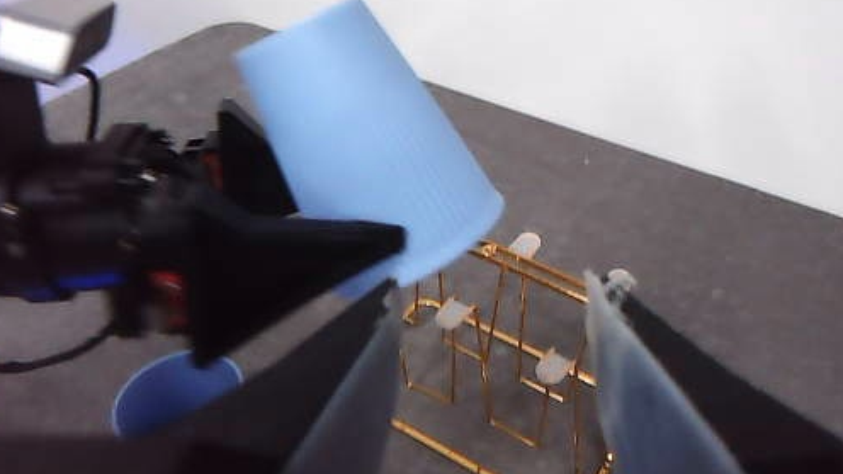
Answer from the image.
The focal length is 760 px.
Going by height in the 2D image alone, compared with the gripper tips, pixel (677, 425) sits lower.
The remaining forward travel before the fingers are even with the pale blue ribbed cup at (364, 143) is 199 mm.
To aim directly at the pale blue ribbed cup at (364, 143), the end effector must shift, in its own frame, down.
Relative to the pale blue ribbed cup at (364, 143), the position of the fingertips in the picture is lower.
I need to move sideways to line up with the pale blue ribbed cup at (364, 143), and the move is 62 mm left.
